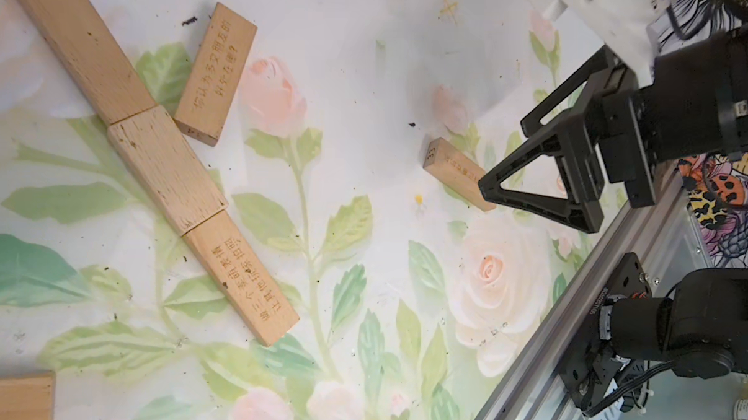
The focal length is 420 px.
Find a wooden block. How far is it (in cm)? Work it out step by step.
Pixel: (211, 88)
Opposite edges: (193, 137), (237, 14)
Size in the image = √((237 − 193)² + (137 − 14)²) = 131 px
Physical size ≈ 7.8 cm
Depth = focal length × physical size / size in the image = 420 × 7.8 / 131 = 25.0 cm
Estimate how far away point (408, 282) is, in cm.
32.3
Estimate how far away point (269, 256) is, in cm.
26.3
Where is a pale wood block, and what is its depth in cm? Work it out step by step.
Pixel: (219, 245)
Opposite edges: (203, 222), (282, 334)
Size in the image = √((282 − 203)² + (334 − 222)²) = 137 px
Physical size ≈ 7.4 cm
Depth = focal length × physical size / size in the image = 420 × 7.4 / 137 = 22.7 cm
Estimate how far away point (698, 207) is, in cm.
65.1
